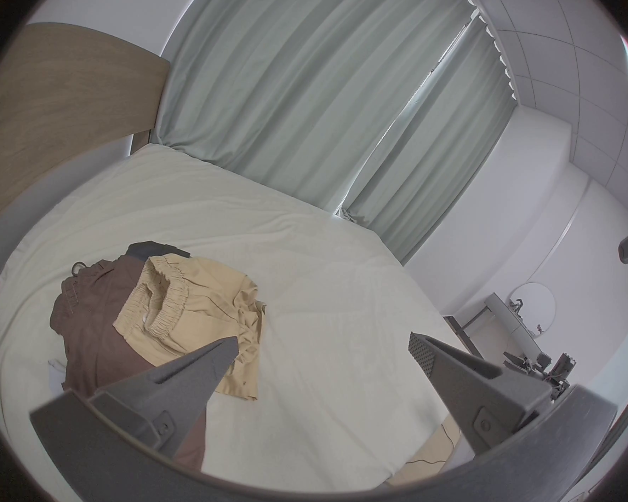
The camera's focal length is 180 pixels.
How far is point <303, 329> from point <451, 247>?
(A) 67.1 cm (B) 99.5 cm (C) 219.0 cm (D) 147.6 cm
C

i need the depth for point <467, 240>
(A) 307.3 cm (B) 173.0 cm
B

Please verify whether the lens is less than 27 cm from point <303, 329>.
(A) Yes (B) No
B

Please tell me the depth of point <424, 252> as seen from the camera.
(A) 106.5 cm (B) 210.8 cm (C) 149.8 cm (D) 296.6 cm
B

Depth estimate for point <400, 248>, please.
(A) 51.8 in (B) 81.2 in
B

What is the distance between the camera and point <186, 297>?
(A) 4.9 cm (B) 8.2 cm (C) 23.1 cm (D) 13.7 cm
C

